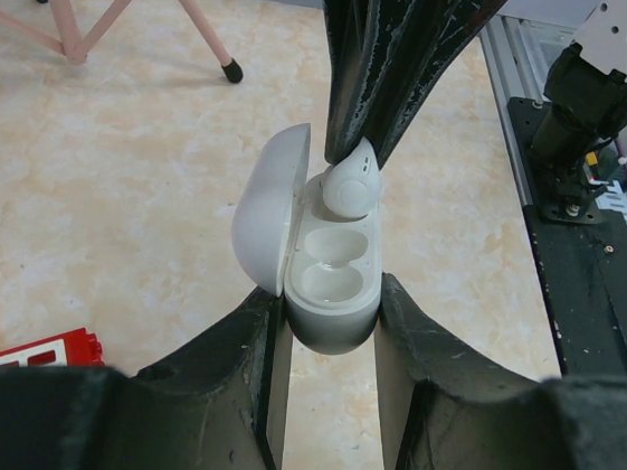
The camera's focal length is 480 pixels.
From this photo, how wide is the white earbud at [351, 180]? Tell me briefly. roughly 1.8 centimetres
Identify whichever of the white charging case at [307, 253] and the pink tripod at [74, 44] lies farther from the camera. Answer in a sentence. The pink tripod is the farther one.
